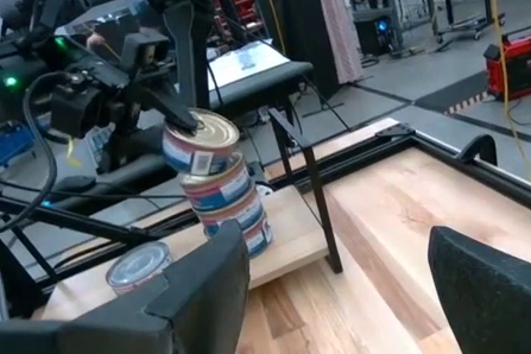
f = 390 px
Am I, at my fingertips, closer than 6 in to the tin at column 197, row 152? Return a boolean. False
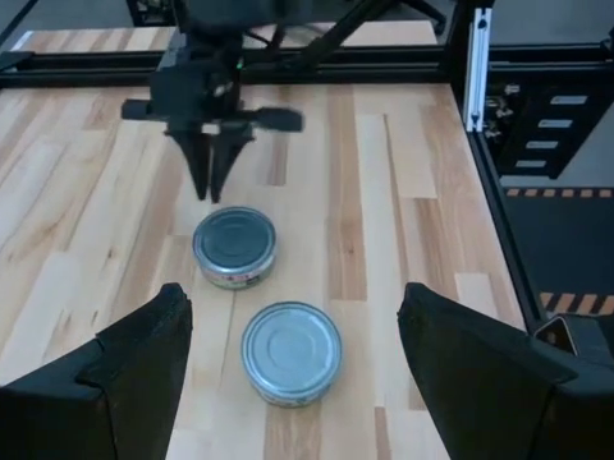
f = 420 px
Am I, at my fingertips, closer than 20 in to the green-label tuna tin at column 233, row 240? Return a boolean. True
